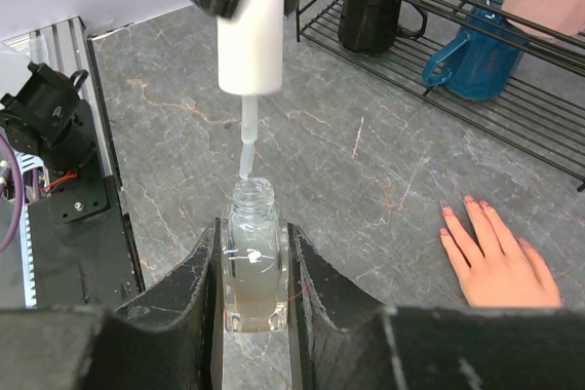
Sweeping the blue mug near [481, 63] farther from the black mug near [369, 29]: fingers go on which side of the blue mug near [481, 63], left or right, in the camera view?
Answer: Left.
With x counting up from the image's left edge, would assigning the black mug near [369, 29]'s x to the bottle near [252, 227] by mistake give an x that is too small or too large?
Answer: Too large.
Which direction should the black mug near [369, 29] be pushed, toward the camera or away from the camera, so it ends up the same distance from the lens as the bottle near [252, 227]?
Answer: Toward the camera.
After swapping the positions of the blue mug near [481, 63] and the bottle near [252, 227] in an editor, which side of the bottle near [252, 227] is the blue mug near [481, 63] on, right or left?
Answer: Left.
